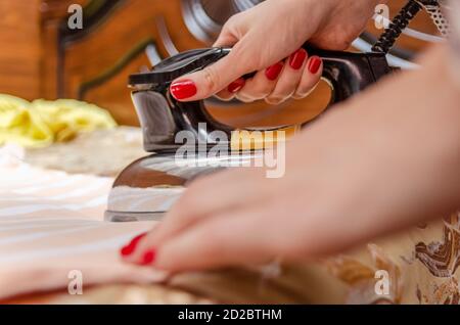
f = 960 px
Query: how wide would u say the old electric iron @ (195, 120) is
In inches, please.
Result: 3.5 in
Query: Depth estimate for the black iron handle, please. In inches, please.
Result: 28.7 in
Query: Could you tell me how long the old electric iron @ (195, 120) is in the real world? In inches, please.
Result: 8.9 in
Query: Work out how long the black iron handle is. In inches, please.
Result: 7.6 in
